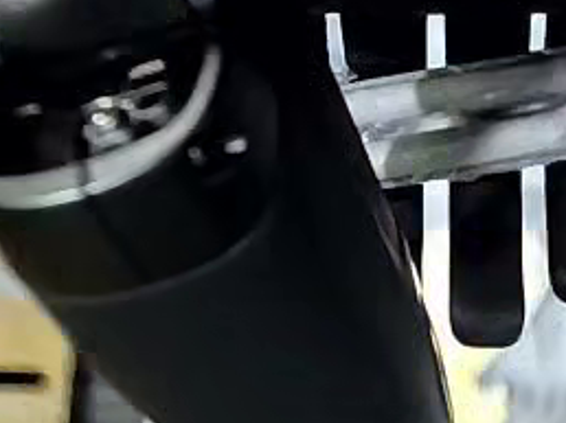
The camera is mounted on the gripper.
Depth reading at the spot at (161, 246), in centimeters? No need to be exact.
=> Around 5 centimeters.
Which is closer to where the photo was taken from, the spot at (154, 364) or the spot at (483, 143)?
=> The spot at (154, 364).
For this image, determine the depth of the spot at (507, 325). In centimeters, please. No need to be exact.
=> Around 13 centimeters.
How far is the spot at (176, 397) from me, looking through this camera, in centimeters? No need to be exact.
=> Around 7 centimeters.
